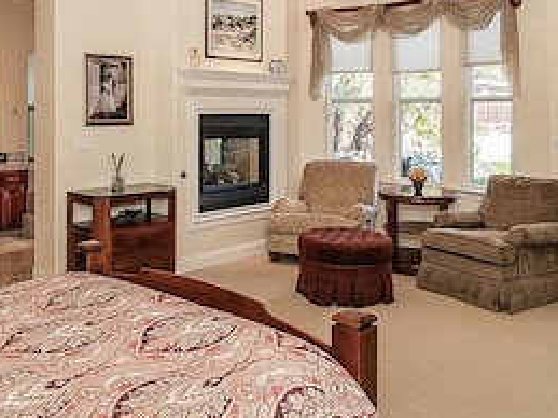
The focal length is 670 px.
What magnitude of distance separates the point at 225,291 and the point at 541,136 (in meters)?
4.09

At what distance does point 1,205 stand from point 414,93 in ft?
15.3

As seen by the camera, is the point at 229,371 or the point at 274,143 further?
the point at 274,143

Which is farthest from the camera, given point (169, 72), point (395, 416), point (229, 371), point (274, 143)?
point (274, 143)

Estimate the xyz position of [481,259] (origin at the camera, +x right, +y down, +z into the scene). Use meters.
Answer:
(1.42, 0.33, 4.99)

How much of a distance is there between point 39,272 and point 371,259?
2657 millimetres

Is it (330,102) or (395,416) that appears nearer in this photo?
(395,416)

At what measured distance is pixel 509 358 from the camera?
4.09 meters

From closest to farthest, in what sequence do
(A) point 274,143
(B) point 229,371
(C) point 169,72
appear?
1. (B) point 229,371
2. (C) point 169,72
3. (A) point 274,143

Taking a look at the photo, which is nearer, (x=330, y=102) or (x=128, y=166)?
(x=128, y=166)

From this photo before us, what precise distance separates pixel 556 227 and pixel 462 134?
1.58m

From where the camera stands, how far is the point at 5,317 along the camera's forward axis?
246cm

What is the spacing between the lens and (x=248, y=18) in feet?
20.2

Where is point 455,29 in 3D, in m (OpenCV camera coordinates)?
(1.65, -1.71, 6.33)

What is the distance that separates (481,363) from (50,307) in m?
2.50

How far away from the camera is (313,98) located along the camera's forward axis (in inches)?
285

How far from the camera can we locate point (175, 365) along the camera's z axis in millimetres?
2047

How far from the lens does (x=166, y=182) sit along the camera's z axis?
5766 mm

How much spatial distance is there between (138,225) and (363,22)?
3180 mm

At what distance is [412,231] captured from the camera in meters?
6.51

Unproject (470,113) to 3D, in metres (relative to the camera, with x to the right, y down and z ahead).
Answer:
(1.77, -0.92, 6.37)

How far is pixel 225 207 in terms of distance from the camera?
629 centimetres

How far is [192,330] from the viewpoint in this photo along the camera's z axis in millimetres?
2273
